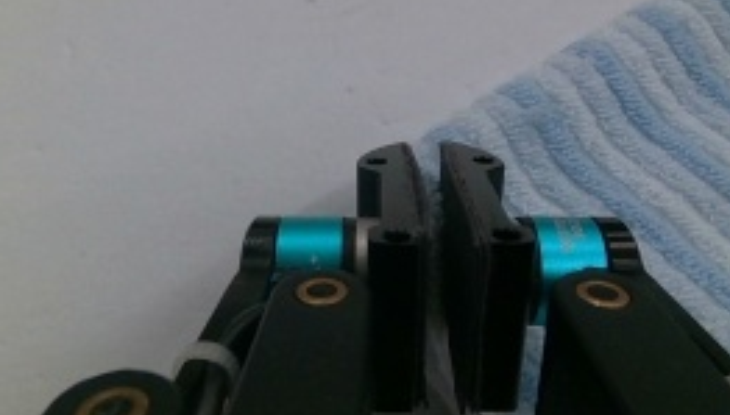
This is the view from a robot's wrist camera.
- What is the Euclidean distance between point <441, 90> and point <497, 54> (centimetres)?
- 1.8 cm
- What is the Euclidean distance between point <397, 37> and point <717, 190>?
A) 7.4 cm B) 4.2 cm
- A
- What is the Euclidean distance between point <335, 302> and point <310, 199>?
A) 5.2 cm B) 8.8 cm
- A
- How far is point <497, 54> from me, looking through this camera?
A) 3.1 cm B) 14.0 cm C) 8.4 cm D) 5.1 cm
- B
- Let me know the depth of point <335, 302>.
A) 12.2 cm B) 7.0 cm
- B
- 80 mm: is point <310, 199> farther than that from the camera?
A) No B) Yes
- B
